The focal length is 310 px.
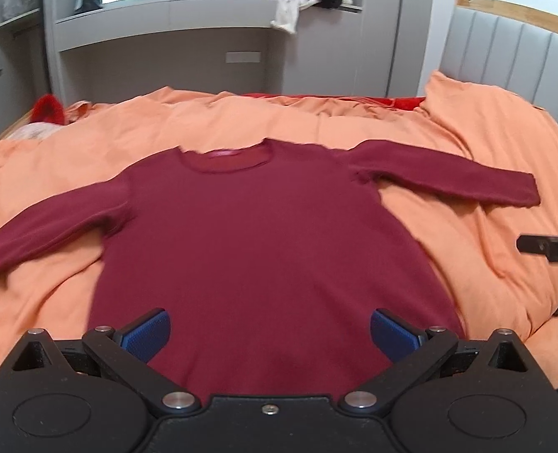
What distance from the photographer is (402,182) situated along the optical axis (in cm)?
53.7

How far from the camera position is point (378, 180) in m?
0.551

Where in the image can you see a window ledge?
[205,8]

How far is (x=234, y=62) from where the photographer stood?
82.73 inches

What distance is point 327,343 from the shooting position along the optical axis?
280mm

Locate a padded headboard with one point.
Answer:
[516, 61]

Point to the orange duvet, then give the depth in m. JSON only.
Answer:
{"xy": [453, 240], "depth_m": 0.396}

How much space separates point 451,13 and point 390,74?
0.711 meters

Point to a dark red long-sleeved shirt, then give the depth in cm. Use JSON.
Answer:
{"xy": [266, 249], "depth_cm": 36.9}

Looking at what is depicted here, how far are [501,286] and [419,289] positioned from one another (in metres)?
0.182

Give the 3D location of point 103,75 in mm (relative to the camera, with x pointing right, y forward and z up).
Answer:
(-1299, 1847, 1145)

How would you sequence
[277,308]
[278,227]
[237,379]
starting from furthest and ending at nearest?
1. [278,227]
2. [277,308]
3. [237,379]

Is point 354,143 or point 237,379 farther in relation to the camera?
point 354,143

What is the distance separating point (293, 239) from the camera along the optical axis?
0.397 metres

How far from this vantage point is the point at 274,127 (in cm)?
78.9

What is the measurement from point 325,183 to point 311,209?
83 mm

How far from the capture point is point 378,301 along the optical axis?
0.315m

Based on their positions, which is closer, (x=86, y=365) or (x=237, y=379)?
(x=86, y=365)

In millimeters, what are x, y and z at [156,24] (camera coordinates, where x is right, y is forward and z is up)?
(-689, 1404, 1170)

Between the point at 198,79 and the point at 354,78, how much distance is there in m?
1.138

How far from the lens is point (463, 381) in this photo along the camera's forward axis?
60mm
